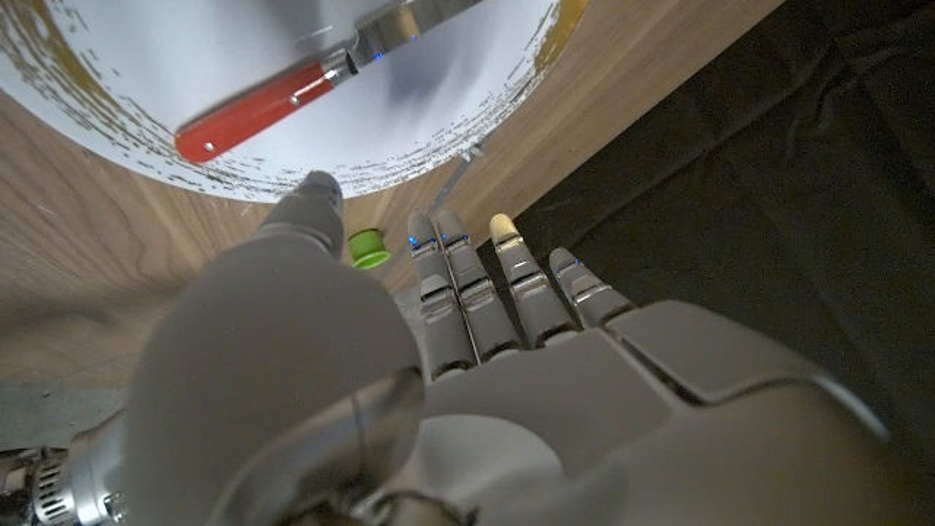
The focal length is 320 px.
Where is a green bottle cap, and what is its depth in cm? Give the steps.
Location: (365, 250)
Endpoints: (350, 256), (383, 243)
Size in pixels = sqrt((383 - 350)^2 + (256 - 243)^2) = 35 px
True size: about 4.3 cm
Distance from the camera = focal length * true size / size in pixels = 320 * 4.3 / 35 = 39.3 cm
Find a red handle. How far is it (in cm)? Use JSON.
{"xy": [262, 119], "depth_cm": 17.2}
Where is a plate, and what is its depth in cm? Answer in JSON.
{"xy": [437, 108], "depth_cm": 23.7}
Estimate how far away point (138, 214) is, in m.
0.217
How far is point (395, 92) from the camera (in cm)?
20.5
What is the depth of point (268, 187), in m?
0.227
